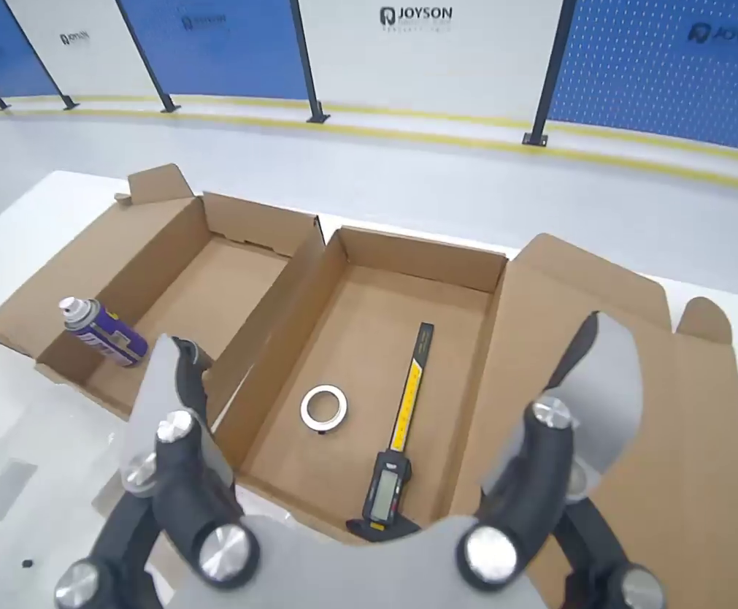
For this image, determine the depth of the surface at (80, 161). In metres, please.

Its depth is about 2.67m.

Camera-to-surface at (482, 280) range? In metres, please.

The depth is 0.43m.

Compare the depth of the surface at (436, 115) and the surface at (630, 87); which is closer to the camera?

The surface at (630, 87), by the look of it.

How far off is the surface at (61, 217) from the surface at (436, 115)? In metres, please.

~2.17m

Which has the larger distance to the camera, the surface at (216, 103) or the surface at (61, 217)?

That's the surface at (216, 103).

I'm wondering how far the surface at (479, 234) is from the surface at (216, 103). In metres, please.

Roughly 2.48m in a straight line.

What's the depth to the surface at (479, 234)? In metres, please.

Roughly 1.66m from the viewpoint.

